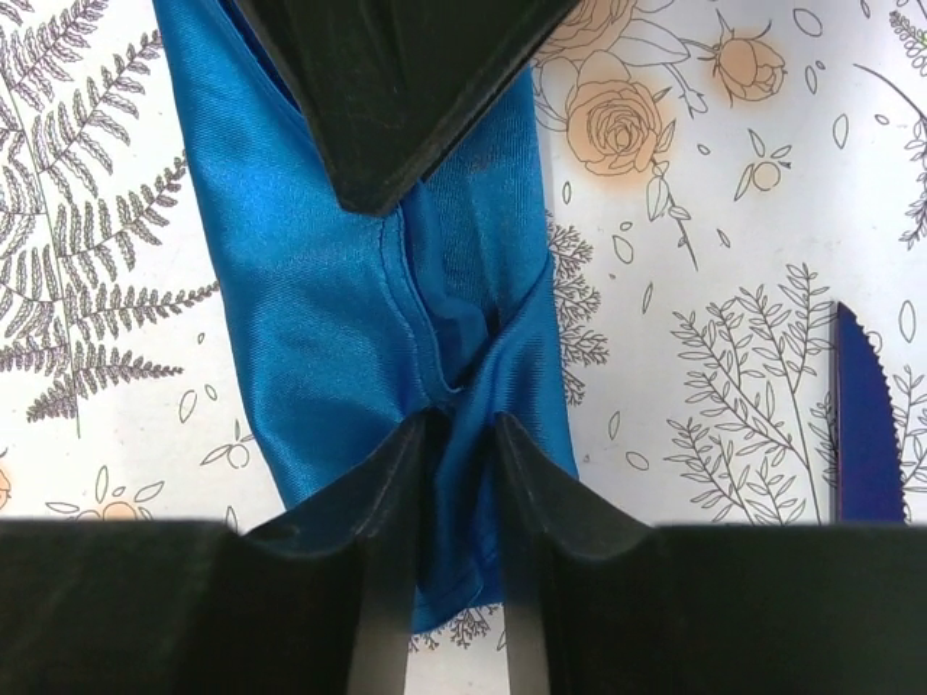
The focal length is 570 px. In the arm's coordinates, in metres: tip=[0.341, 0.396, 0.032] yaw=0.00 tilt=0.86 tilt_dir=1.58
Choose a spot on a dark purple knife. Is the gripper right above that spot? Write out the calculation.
Dark purple knife: pixel (871, 498)
Where the gripper would land: (458, 426)
Offset right in the picture ≈ 0.113 m
Offset up in the picture ≈ -0.020 m
Picture right, in the arm's axes = (cos(yaw), sin(yaw)) = (cos(0.00), sin(0.00)) = (1.000, 0.000)
Picture up, in the arm's axes = (-sin(yaw), cos(yaw)) = (0.000, 1.000)
Move = offset right × picture right + offset up × picture up = 0.113 × (1.000, 0.000) + (-0.020) × (0.000, 1.000) = (0.113, -0.020) m
New position = tip + move = (0.341, 0.396) + (0.113, -0.020) = (0.454, 0.376) m
Distance to move = √(0.113² + (-0.020)²) = 0.115 m
Lined up (within 0.02 m)? 0.115 ≥ 0.02, so no
